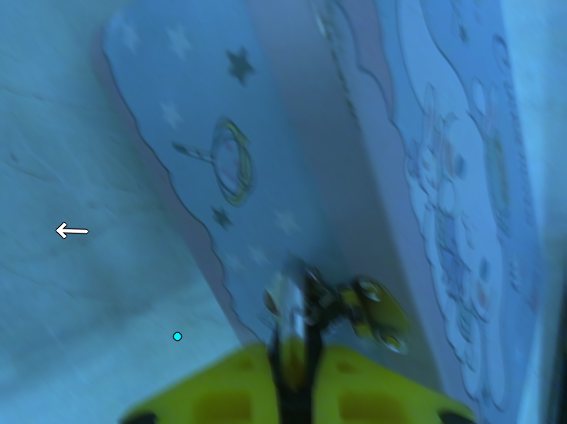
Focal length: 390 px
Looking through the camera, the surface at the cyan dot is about 15.3 cm away.
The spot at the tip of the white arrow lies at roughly 12.7 cm from the camera.
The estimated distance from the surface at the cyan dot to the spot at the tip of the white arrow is 5.9 cm.
